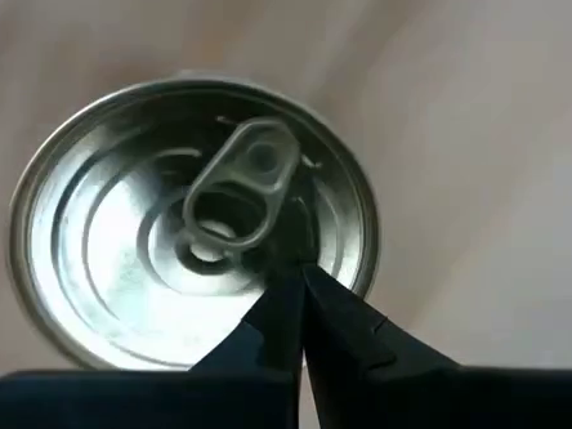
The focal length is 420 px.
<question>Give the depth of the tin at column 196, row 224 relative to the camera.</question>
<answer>About 5.0 in</answer>
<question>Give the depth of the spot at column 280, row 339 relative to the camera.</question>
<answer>About 2.6 in</answer>
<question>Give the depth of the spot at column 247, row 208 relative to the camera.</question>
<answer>About 5.1 in</answer>
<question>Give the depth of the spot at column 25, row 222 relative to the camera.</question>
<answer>About 4.8 in</answer>
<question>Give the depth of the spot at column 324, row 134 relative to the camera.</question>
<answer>About 4.9 in</answer>
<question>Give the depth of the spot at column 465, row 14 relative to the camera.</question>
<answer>About 4.5 in</answer>
